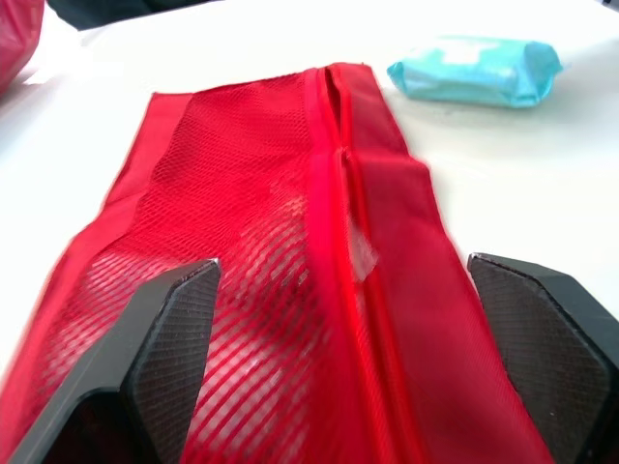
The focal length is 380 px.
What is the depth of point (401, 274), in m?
0.140
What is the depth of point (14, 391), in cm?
13.1
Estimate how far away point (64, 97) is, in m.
0.366
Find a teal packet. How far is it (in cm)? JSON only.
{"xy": [469, 70], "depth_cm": 22.2}
